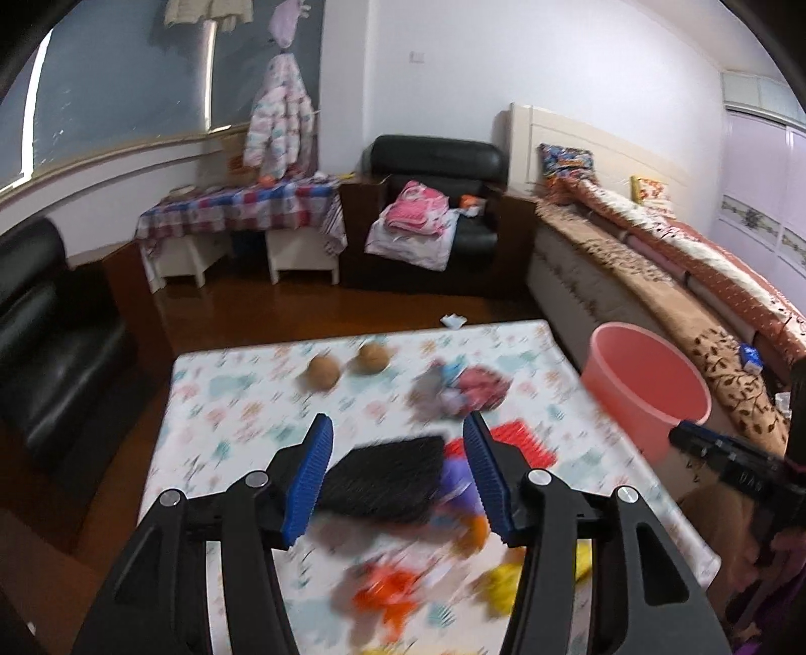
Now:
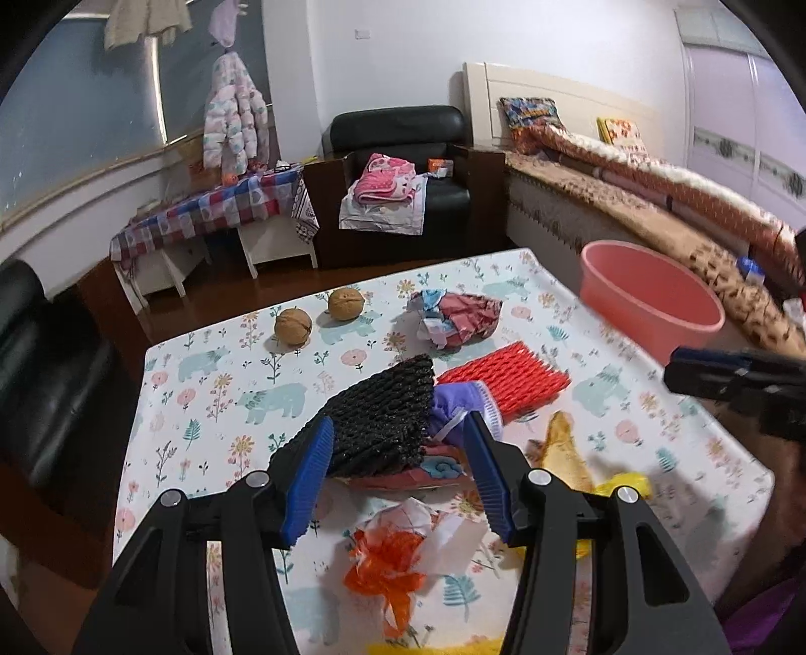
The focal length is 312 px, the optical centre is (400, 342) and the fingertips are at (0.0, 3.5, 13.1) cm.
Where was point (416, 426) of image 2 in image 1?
[425, 486]
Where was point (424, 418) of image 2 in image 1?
[433, 481]
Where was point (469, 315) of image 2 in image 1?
[481, 390]
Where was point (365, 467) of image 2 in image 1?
[378, 512]
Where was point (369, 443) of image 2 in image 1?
[383, 492]
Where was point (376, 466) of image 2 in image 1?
[387, 513]
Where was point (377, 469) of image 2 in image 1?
[388, 515]
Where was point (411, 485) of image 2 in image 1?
[416, 534]
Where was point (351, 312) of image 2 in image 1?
[378, 367]
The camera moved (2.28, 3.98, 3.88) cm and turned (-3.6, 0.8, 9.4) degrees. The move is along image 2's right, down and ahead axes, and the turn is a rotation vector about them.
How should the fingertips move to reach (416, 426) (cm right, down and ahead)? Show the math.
Same point in image 1: (425, 486)
Lens distortion: too large to triangulate
Depth by eye ≈ 15.2 cm
Right of the camera = (x - centre x) * depth / focal length = (416 - 400) * 15.2 / 312 = 0.8 cm
Down from the camera = (y - centre y) * depth / focal length = (426 - 342) * 15.2 / 312 = 4.1 cm
From the fingertips = (right, down, depth) - fingertips = (0.8, 4.1, 15.2) - (0.0, 3.5, 13.1) = (0.8, 0.6, 2.1) cm
Between the fingers? no
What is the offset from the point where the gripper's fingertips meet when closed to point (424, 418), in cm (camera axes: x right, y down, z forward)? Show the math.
Same point in image 1: (433, 481)
Lens distortion: too large to triangulate
Depth by eye ≈ 15.9 cm
Right of the camera = (x - centre x) * depth / focal length = (424 - 400) * 15.9 / 312 = 1.2 cm
Down from the camera = (y - centre y) * depth / focal length = (418 - 342) * 15.9 / 312 = 3.9 cm
From the fingertips = (right, down, depth) - fingertips = (1.2, 3.9, 15.9) - (0.0, 3.5, 13.1) = (1.2, 0.4, 2.8) cm
Between the fingers? no
